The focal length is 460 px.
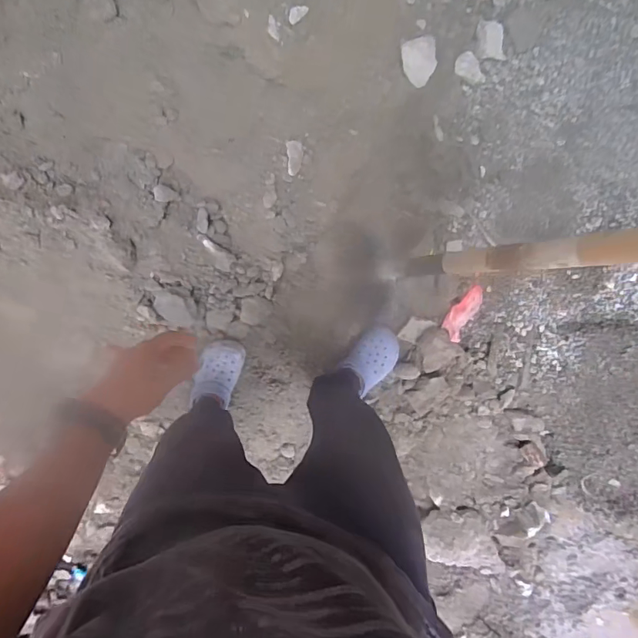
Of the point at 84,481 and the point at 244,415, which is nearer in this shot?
the point at 84,481

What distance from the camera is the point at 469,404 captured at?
1357 mm

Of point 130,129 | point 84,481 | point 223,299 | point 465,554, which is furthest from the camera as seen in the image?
point 465,554

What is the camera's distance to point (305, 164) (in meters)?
1.021

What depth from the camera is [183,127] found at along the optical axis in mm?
939

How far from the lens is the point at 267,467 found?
134.6 cm

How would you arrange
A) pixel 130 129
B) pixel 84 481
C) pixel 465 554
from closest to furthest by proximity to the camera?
pixel 84 481 < pixel 130 129 < pixel 465 554

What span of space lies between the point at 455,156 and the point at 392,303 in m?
0.410

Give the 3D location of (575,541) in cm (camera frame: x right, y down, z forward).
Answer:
(80.6, 69.9, 144.4)

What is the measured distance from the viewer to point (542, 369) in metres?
1.301

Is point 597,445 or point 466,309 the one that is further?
point 597,445

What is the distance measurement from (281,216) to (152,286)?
357 mm

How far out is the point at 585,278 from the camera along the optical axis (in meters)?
1.181

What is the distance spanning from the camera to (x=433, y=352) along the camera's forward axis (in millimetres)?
1269

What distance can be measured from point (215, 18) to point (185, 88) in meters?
0.149

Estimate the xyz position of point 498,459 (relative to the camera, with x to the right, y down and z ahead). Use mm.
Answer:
(535, 420, 1370)

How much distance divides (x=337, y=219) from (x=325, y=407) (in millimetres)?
458

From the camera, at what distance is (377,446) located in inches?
31.43

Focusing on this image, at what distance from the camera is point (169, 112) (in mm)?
904

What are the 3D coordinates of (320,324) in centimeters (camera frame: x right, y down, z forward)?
(0.3, 1.4, 126.1)

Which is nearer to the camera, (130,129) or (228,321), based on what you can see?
(130,129)

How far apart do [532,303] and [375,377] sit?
0.457 m

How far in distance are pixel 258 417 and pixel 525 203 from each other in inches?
35.34
